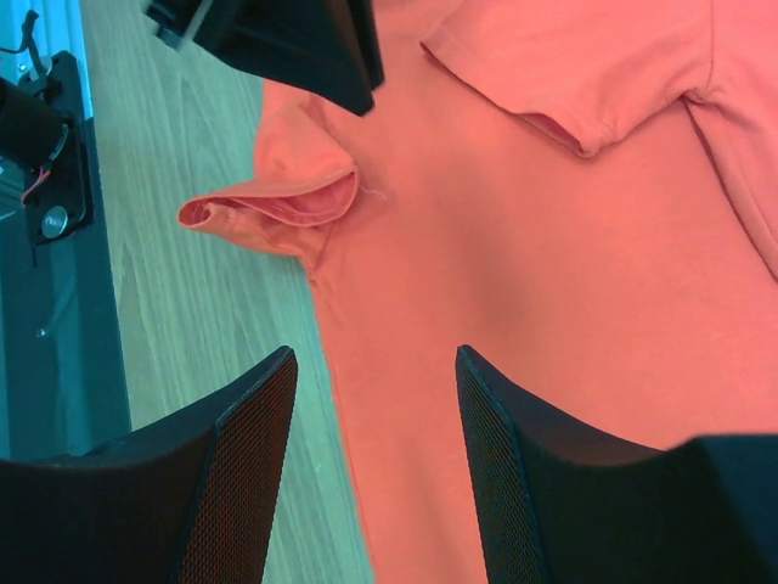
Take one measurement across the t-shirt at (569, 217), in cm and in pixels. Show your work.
True span ≈ 25.7 cm
Edges: (324, 346), (704, 147)
Span in the image = √((704 − 324)² + (346 − 147)²) = 429 px
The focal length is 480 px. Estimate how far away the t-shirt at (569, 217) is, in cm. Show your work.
Distance from the camera = focal length × true span ÷ span in the image = 480 × 25.7 ÷ 429 = 28.8 cm
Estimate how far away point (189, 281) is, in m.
0.372
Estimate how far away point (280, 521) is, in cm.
30.9
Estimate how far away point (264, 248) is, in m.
0.314
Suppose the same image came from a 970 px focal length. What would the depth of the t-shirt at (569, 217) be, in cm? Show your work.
Distance from the camera = focal length × true span ÷ span in the image = 970 × 25.7 ÷ 429 = 58.1 cm
